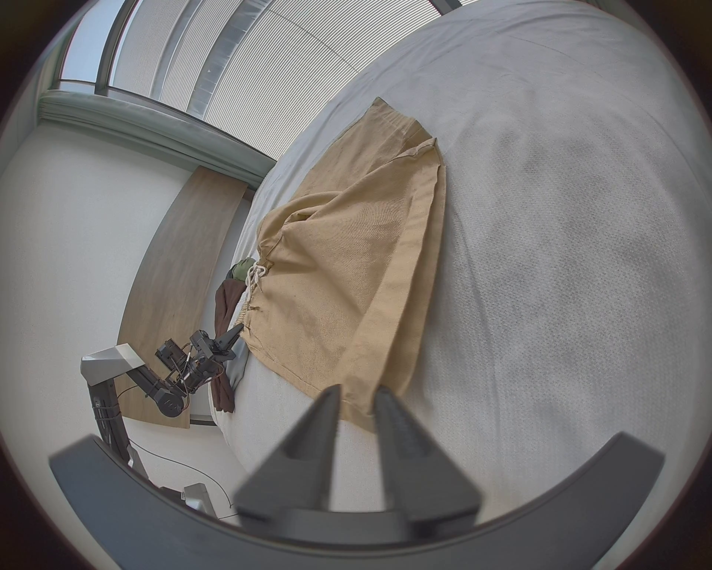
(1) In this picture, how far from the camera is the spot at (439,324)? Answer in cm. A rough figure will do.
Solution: I'd say 12 cm.
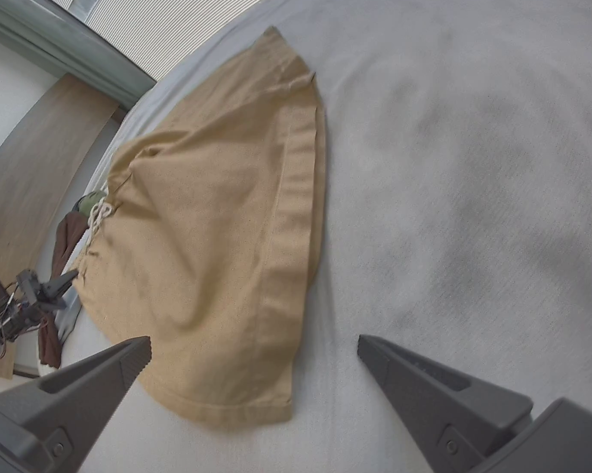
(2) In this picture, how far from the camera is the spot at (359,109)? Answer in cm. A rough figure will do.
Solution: I'd say 14 cm.
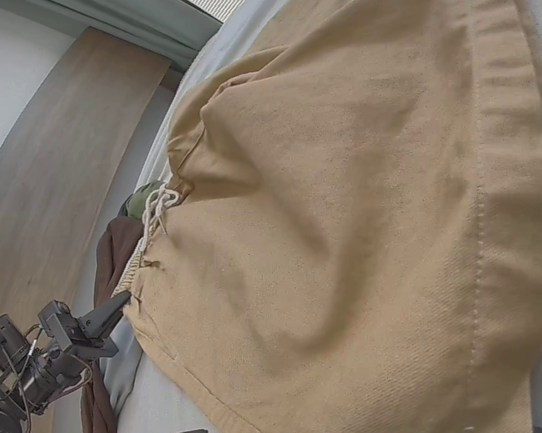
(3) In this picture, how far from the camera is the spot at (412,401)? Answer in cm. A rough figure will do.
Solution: I'd say 7 cm.
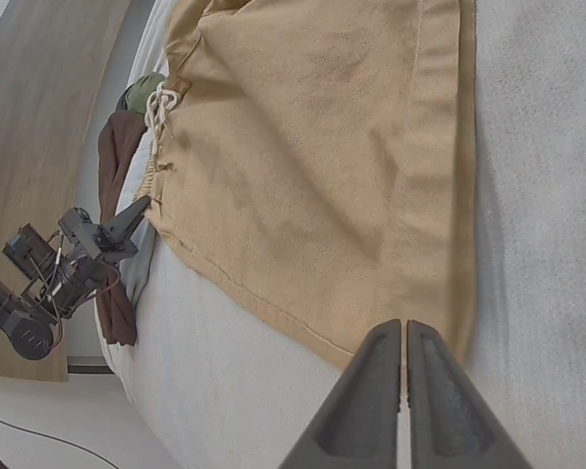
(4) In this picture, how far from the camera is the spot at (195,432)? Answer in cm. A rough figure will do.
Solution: I'd say 35 cm.
